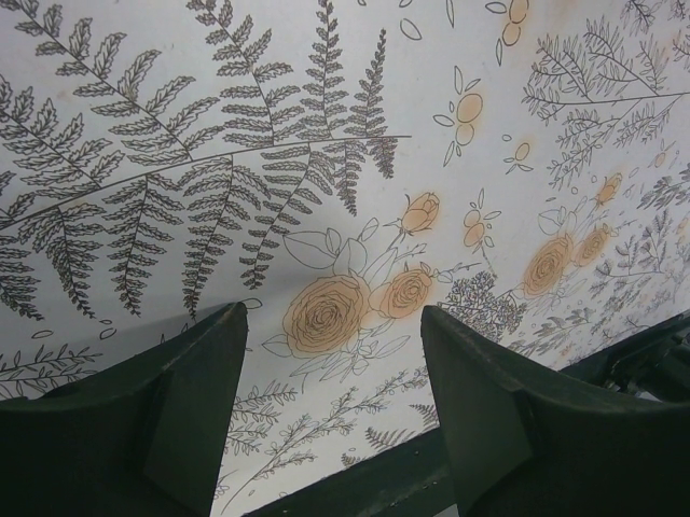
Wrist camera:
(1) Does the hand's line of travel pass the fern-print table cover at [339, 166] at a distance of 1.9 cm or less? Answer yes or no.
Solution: no
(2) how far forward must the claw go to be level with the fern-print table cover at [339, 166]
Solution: 1.4 in
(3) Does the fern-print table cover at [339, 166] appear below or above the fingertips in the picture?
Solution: above
